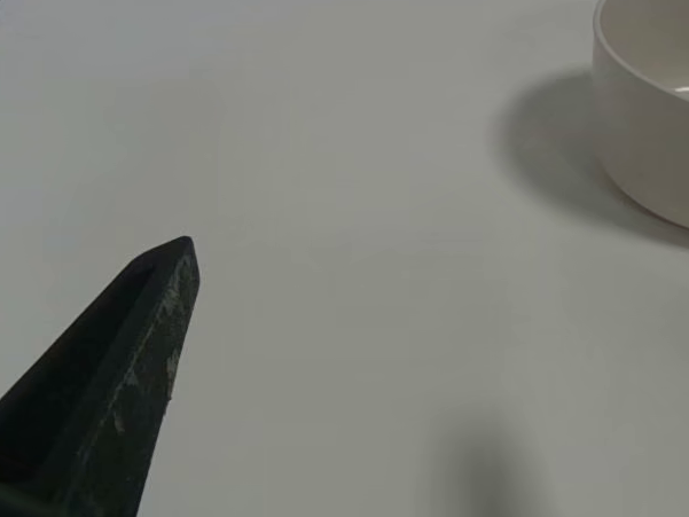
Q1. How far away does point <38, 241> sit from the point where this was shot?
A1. 289 mm.

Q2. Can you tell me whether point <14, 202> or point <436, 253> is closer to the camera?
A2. Point <436, 253>.

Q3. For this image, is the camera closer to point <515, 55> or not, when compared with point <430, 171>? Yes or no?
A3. No.

